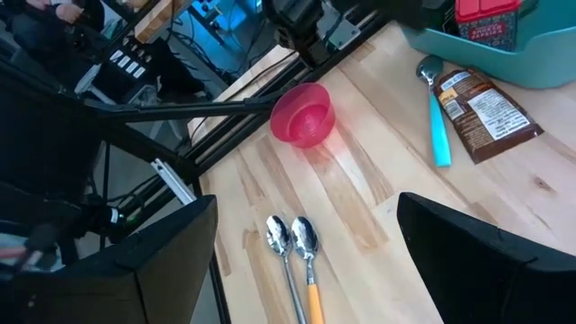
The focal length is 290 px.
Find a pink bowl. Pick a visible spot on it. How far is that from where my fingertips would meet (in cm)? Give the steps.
Where the fingertips would meet: pixel (315, 209), depth ≈ 10.9 cm
Pink bowl: pixel (302, 114), depth ≈ 54.8 cm
Ahead = object depth - fingertip depth = 54.8 - 10.9 = 43.9 cm
Right of the fingertips ≈ 2.0 cm
Down from the fingertips ≈ -10.3 cm
Total distance = √(ahead² + right² + down²) = √(43.9² + 2.0² + (-10.3)²) = 45.1 cm
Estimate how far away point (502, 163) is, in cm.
34.7
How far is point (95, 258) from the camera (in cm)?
6.2
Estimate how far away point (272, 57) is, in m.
0.687
